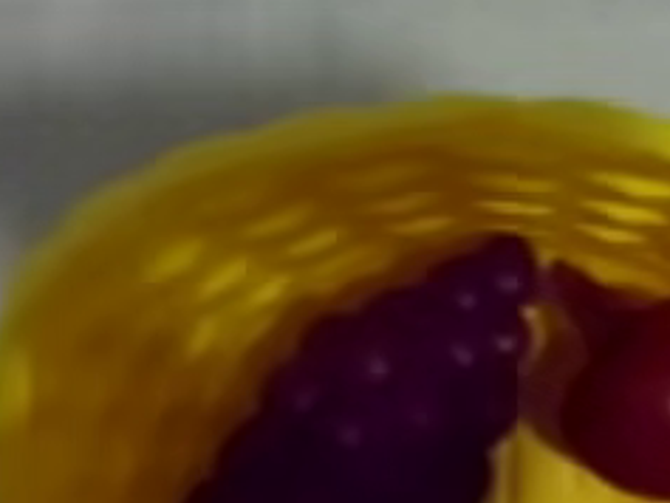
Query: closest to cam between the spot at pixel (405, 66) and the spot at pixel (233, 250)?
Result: The spot at pixel (233, 250).
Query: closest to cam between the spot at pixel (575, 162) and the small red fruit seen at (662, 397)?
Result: The spot at pixel (575, 162).
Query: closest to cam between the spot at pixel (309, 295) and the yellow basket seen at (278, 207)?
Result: The yellow basket seen at (278, 207).
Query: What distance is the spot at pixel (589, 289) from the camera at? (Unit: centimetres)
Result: The depth is 26.8cm.
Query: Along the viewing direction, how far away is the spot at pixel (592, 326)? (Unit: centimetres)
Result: I'd say 26.5cm.
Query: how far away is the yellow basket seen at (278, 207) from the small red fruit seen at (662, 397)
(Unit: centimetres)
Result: 10.1cm or so.
